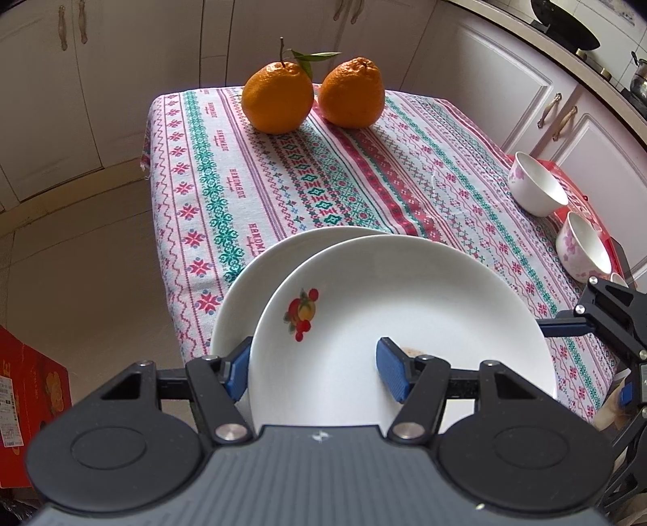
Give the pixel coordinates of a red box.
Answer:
(27, 389)

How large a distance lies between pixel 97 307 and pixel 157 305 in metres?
0.199

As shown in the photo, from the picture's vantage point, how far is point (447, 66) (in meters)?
0.871

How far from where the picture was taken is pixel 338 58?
88.5cm

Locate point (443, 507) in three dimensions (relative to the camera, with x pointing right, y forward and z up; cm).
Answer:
(2.1, 3.7, -4.1)

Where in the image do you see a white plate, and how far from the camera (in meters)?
[404,314], 0.171 meters

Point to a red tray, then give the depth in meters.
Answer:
(565, 179), 0.559 meters

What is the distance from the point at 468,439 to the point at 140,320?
33.15 inches

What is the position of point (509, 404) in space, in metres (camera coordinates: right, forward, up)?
(0.048, 0.060, -0.034)

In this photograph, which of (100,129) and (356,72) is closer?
(356,72)

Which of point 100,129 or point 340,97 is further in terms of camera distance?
point 100,129

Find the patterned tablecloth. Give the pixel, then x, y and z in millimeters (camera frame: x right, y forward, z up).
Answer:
(323, 182), at (3, 282, 86)

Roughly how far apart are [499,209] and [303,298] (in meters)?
0.329

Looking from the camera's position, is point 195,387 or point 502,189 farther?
point 502,189

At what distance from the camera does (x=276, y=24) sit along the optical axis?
686 mm

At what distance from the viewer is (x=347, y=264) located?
164mm

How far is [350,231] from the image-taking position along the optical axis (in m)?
0.198

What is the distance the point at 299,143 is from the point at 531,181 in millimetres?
309

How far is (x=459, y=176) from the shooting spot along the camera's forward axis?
36.0cm

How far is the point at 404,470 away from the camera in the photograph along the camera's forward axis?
4.7 cm

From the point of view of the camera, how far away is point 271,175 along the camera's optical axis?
27.1 centimetres
